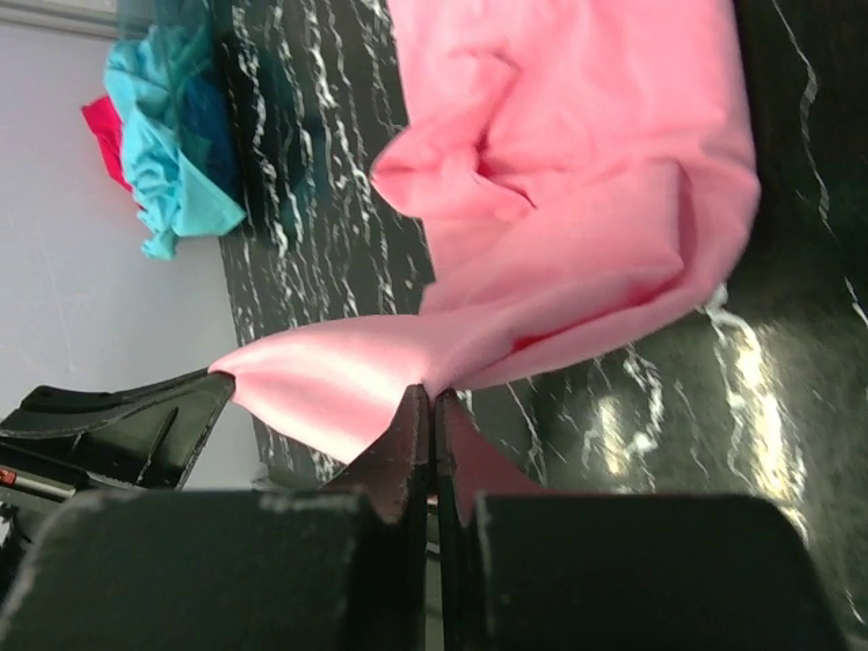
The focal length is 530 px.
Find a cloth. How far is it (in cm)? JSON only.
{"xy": [149, 71], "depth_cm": 62.8}
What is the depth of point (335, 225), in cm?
51.1
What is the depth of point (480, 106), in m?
0.309
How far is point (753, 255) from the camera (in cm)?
22.5
